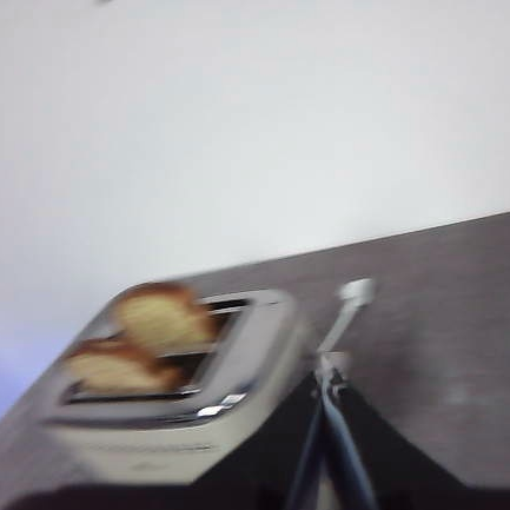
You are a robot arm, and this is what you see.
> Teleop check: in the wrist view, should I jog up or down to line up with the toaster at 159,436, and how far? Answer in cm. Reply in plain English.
Around 18.7 centimetres down, I think.
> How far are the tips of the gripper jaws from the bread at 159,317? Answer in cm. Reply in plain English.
38.8 centimetres.
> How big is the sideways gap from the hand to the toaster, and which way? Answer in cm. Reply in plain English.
12.7 centimetres to the left, approximately.
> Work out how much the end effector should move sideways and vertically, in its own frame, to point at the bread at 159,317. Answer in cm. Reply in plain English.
It's 15.2 centimetres to the left and 13.7 centimetres down in the gripper's frame.
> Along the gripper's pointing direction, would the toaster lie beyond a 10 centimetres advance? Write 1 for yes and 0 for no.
1
